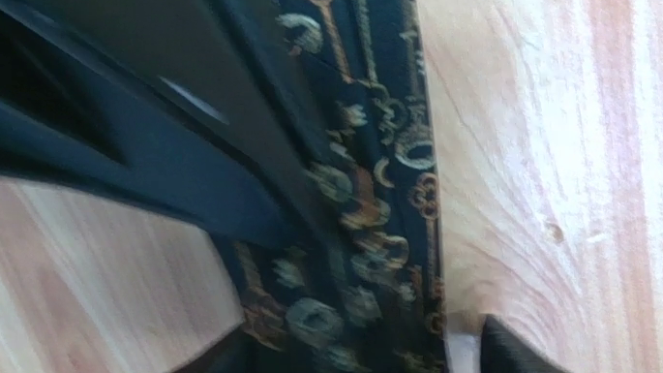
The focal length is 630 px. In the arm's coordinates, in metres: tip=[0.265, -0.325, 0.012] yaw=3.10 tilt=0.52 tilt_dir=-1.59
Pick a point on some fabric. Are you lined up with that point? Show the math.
Fabric: at (344, 303)
Going straight down, the gripper lands at: (373, 333)
Offset right in the picture ≈ -0.006 m
Offset up in the picture ≈ 0.014 m
Picture right, in the arm's axes = (cos(yaw), sin(yaw)) = (cos(3.10), sin(3.10)) = (-0.999, 0.042)
Picture up, in the arm's axes = (-sin(yaw), cos(yaw)) = (-0.042, -0.999)
Move = offset right * picture right + offset up * picture up = -0.006 * (-0.999, 0.042) + 0.014 * (-0.042, -0.999) = (0.005, -0.014) m
New position = tip + move = (0.265, -0.325) + (0.005, -0.014) = (0.270, -0.339) m
Distance to move = sqrt(0.005^2 + (-0.014)^2) = 0.015 m
Lined up (within 0.02 m)? 0.015 < 0.02, so yes
